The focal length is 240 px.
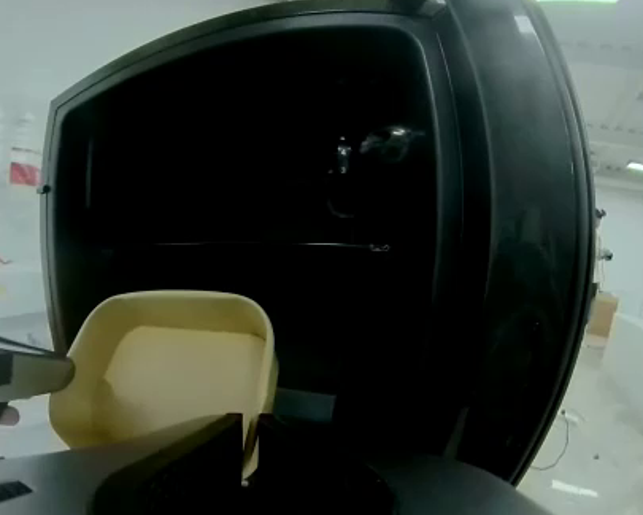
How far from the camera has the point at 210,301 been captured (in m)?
0.14

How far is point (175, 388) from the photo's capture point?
123 millimetres

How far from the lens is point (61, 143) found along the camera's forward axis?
141 millimetres

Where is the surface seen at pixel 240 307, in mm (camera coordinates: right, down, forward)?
(-49, 30, 138)

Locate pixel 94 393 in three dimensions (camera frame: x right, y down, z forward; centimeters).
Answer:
(-17.3, 10.4, 11.4)

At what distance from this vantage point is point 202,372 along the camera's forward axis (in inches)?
5.13

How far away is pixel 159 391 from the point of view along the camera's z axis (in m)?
0.12

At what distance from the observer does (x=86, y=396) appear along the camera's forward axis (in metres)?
0.11

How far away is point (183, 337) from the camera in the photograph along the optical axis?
5.61 inches

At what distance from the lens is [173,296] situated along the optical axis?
0.14 meters

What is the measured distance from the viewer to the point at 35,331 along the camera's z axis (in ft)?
0.94

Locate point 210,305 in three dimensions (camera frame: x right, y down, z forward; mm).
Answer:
(-70, 30, 139)

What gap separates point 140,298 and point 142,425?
0.09 metres
